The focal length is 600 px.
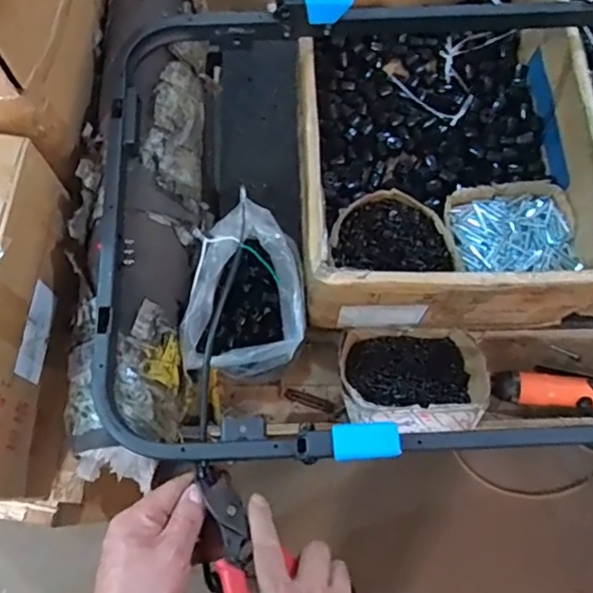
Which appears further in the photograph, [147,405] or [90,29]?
[90,29]

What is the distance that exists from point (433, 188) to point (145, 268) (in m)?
0.422

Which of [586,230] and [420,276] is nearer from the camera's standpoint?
[420,276]

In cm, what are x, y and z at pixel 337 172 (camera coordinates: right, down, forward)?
(5.7, -17.5, 83.8)

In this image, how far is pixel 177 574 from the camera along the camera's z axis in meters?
0.464

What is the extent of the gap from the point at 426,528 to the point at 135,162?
110.2 cm

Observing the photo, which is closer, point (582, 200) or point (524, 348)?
point (582, 200)

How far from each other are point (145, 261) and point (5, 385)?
17.7cm

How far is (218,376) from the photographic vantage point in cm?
80.4

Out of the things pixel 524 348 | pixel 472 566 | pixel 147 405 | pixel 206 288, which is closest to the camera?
pixel 147 405

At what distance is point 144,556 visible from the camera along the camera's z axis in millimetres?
465

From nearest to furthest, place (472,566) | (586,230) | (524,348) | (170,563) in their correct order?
(170,563) → (586,230) → (524,348) → (472,566)

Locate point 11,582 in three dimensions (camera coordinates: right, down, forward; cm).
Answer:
(-61.1, 61.1, 130.5)

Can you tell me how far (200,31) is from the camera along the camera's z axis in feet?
2.242

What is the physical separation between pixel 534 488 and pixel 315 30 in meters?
1.118

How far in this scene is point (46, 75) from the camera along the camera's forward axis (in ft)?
1.957

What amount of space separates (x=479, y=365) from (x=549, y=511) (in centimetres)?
79.6

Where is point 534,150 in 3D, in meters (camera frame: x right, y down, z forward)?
(0.337, -0.207, 0.847)

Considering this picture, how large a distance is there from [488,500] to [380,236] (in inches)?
34.32

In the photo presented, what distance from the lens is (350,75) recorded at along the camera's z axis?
876 mm

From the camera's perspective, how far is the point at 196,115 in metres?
0.709

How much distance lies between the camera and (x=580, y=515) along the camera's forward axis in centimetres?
134.7

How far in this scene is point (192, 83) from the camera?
71.2 cm
